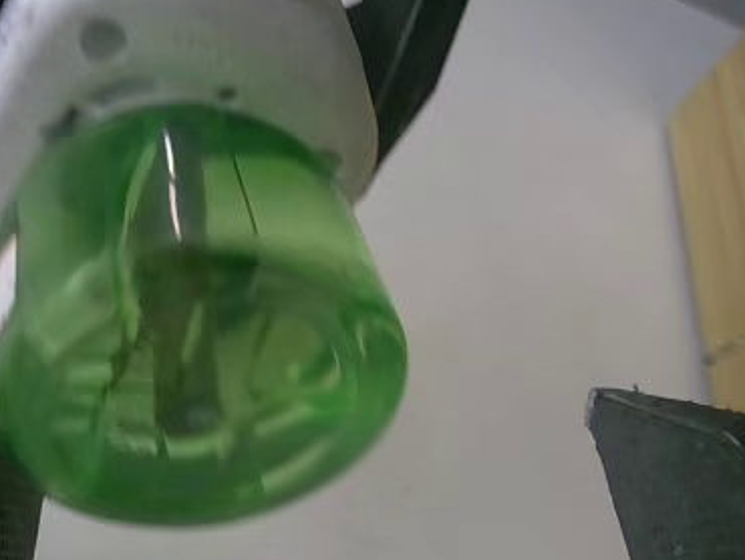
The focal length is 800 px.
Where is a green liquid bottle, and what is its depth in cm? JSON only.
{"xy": [214, 242], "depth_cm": 7.8}
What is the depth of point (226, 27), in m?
0.10
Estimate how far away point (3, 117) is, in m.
0.10
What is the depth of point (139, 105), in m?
0.10
